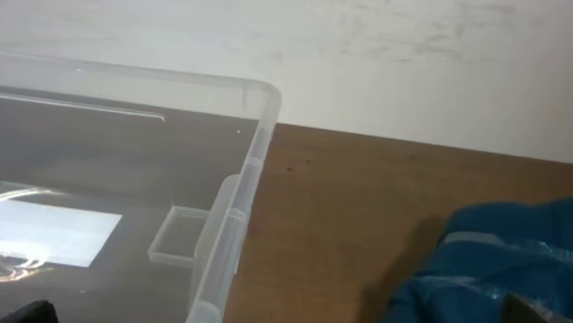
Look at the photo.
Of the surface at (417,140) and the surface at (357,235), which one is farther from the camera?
surface at (417,140)

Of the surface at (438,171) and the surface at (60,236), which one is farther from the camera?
surface at (438,171)

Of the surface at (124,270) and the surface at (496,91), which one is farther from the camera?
surface at (496,91)

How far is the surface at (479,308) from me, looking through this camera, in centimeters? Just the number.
26.1

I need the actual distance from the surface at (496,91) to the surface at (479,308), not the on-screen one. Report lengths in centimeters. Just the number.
40.3

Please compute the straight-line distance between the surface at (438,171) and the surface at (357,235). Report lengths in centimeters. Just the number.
19.4

